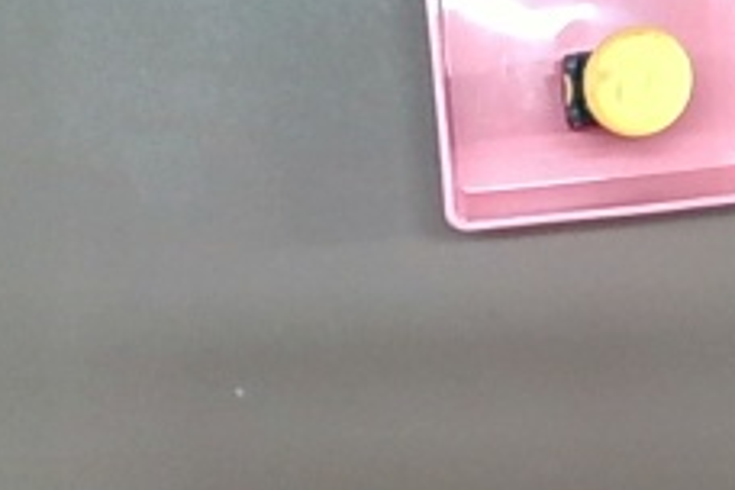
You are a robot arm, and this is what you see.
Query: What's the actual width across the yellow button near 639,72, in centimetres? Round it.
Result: roughly 4 cm
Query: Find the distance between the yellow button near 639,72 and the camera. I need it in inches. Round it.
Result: roughly 18 in
